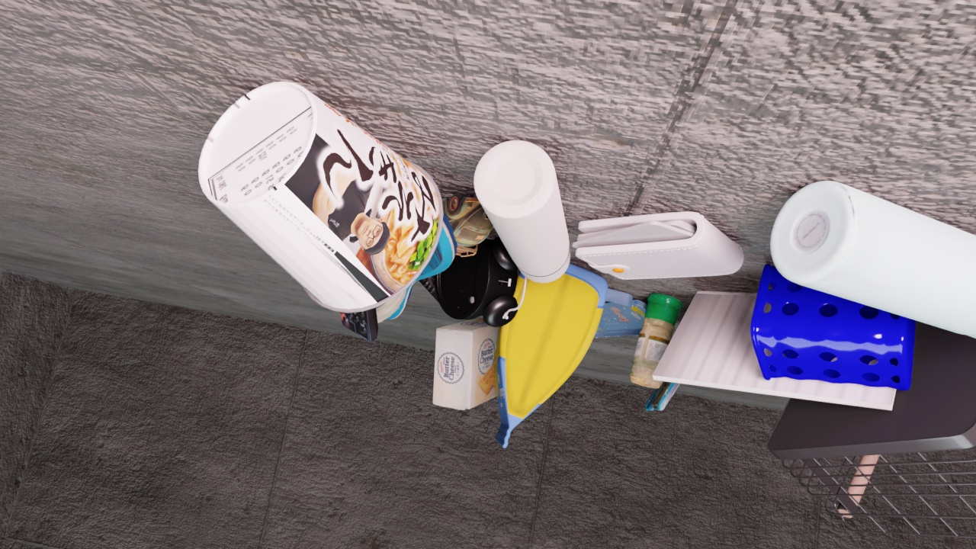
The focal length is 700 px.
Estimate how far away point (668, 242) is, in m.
0.549
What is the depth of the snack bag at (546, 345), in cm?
79.9
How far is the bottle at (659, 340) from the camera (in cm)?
84.4
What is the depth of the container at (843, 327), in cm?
60.1
